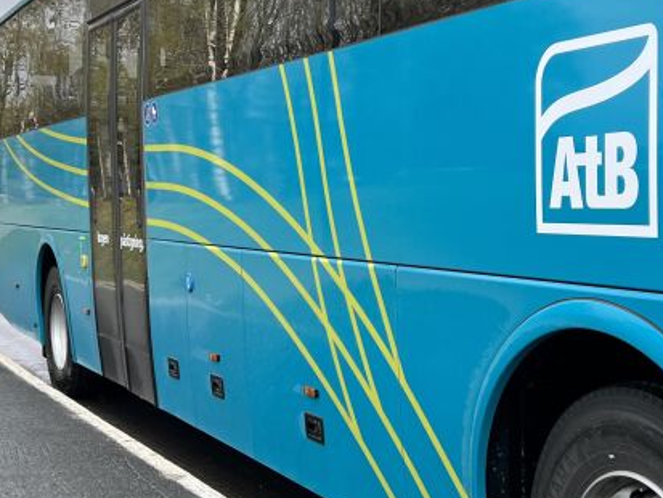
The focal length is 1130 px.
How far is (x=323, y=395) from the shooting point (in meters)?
4.80

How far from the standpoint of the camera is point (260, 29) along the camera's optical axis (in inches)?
210

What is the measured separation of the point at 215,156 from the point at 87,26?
10.5 feet

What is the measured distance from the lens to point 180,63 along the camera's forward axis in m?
6.54

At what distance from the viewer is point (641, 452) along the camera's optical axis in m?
2.92

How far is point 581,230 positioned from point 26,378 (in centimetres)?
872

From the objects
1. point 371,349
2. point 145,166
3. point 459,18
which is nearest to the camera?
point 459,18

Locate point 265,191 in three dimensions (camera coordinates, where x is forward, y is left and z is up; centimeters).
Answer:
(527, 30, 26)

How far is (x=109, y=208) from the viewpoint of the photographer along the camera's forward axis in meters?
8.05

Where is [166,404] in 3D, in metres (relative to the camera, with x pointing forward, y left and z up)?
(7.12, 1.01, -0.95)

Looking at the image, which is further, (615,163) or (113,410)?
(113,410)

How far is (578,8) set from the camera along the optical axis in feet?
10.0

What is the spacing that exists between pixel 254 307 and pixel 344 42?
5.17 feet

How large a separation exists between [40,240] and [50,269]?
30 centimetres

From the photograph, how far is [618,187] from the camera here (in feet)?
9.45

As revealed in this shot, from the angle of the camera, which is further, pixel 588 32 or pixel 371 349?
pixel 371 349

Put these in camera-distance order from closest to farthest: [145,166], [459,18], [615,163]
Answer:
1. [615,163]
2. [459,18]
3. [145,166]

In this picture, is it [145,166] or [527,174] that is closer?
[527,174]

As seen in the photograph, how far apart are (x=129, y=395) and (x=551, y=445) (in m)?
6.93

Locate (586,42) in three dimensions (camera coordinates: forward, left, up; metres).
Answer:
(3.01, -0.69, 0.56)

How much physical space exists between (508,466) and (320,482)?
147cm

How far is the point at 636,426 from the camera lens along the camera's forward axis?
293cm

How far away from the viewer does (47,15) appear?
33.5ft
